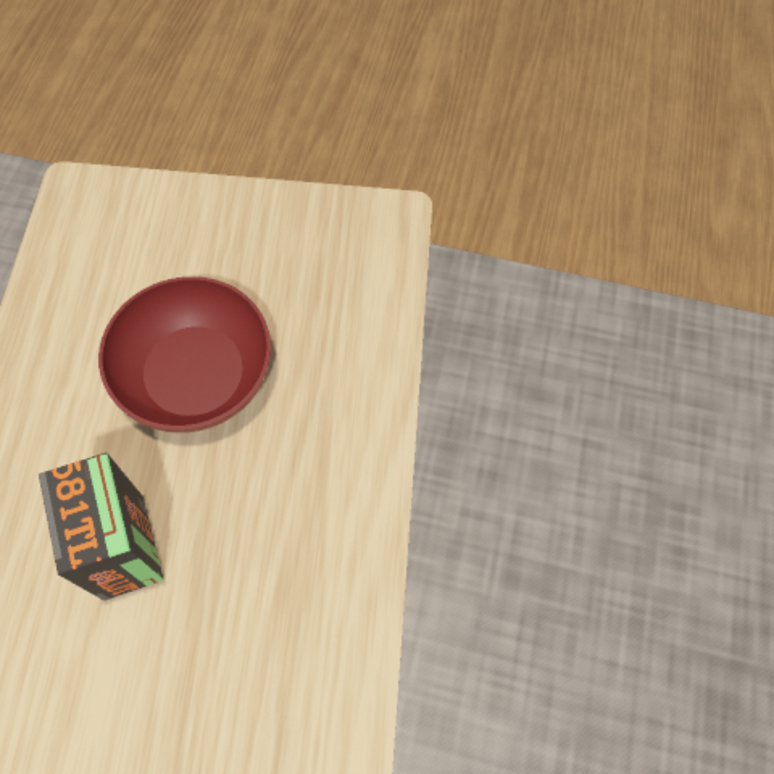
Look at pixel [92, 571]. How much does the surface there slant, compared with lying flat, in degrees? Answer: 89
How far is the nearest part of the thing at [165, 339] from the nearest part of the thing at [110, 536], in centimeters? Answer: 3.4
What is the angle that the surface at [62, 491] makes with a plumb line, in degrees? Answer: 90
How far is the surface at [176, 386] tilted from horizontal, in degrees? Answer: 0
